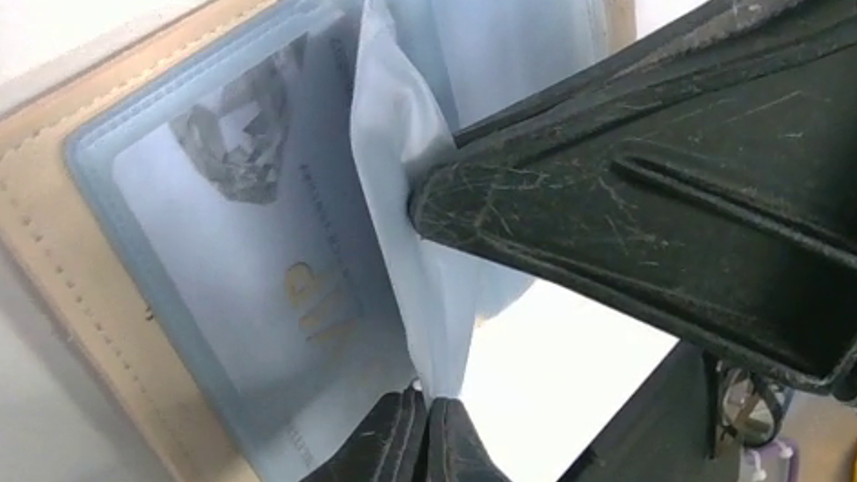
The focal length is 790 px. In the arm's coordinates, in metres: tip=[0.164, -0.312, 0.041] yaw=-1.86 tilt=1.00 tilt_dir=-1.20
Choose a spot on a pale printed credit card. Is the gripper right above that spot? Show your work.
Pale printed credit card: pixel (253, 241)
Spot straight below the gripper: (327, 372)
Error right in the image ≈ -0.016 m
Error up in the image ≈ 0.032 m
Image right, in the arm's axes = (cos(yaw), sin(yaw)) = (cos(-1.86), sin(-1.86)) = (-0.285, -0.958)
Image up, in the arm's axes = (-sin(yaw), cos(yaw)) = (0.958, -0.285)
Move = error right * image right + error up * image up = -0.016 * (-0.285, -0.958) + 0.032 * (0.958, -0.285) = (0.035, 0.006) m
New position = tip + move = (0.164, -0.312) + (0.035, 0.006) = (0.199, -0.306) m
Length of the move = sqrt(0.035^2 + 0.006^2) = 0.036 m
Lined up (within 0.02 m)? 0.036 >= 0.02, so no
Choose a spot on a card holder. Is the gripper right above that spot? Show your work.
Card holder: pixel (35, 224)
Spot straight below the gripper: (327, 372)
Error right in the image ≈ -0.052 m
Error up in the image ≈ 0.041 m
Image right, in the arm's axes = (cos(yaw), sin(yaw)) = (cos(-1.86), sin(-1.86)) = (-0.285, -0.958)
Image up, in the arm's axes = (-sin(yaw), cos(yaw)) = (0.958, -0.285)
Move = error right * image right + error up * image up = -0.052 * (-0.285, -0.958) + 0.041 * (0.958, -0.285) = (0.054, 0.038) m
New position = tip + move = (0.164, -0.312) + (0.054, 0.038) = (0.218, -0.274) m
Length of the move = sqrt(0.054^2 + 0.038^2) = 0.066 m
Lined up (within 0.02 m)? 0.066 >= 0.02, so no
